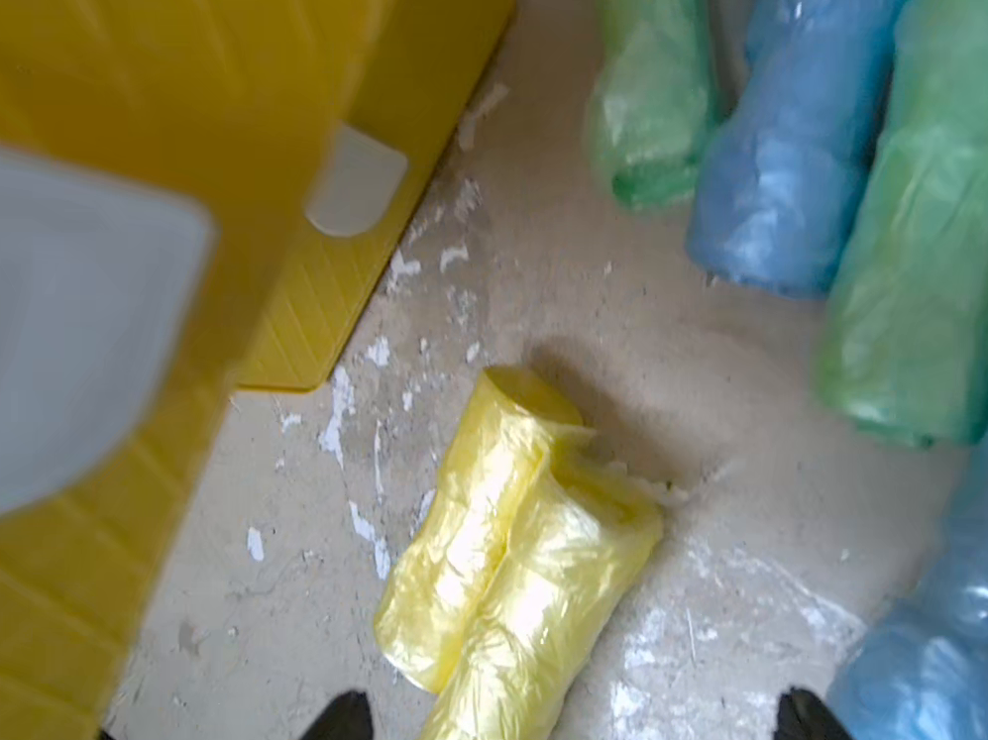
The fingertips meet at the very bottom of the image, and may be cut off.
The estimated depth of the yellow roll seen at <588, 526> from the camera is eighteen centimetres.
